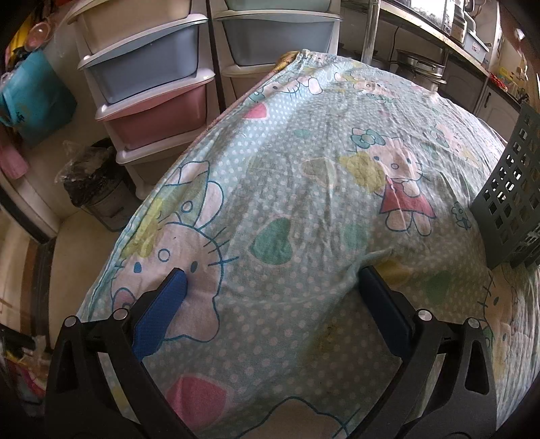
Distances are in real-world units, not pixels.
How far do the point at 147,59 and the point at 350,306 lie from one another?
0.561 metres

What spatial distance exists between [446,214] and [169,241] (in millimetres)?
198

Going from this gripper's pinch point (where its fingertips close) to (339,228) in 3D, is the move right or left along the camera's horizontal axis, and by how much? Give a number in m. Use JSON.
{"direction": "right", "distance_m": 0.041}

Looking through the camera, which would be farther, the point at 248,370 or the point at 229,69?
the point at 229,69

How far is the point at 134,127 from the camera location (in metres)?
0.431

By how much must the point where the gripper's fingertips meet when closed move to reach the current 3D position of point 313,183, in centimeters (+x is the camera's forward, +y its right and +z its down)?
(0.6, 3.0, -5.6)

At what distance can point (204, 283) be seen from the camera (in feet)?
0.324

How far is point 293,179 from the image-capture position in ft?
0.456

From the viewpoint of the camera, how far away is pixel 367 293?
9.0 cm

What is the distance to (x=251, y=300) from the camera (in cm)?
9.4

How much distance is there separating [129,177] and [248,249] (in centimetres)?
76.2

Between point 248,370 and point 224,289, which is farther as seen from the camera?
point 224,289

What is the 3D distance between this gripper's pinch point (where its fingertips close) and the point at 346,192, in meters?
0.072

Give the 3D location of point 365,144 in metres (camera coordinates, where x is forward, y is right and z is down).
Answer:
(0.165, 0.085, -0.063)

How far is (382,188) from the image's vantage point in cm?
13.4

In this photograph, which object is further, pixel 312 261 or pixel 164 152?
pixel 164 152

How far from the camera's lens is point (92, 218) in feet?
2.620

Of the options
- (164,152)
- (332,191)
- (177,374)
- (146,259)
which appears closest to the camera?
(177,374)

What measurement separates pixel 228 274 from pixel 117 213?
0.850 meters

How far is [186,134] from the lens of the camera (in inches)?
20.50

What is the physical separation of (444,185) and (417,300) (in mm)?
118

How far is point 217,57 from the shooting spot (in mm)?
414

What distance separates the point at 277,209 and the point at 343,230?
4.1 cm

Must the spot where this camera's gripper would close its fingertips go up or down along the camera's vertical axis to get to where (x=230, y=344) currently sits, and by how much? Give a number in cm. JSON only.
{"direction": "down", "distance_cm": 2.4}

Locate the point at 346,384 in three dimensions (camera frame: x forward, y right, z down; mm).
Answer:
(67, 36, 78)

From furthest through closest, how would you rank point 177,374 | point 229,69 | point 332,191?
point 229,69 > point 332,191 > point 177,374

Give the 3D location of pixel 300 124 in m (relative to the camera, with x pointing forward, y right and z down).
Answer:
(0.181, 0.029, -0.085)
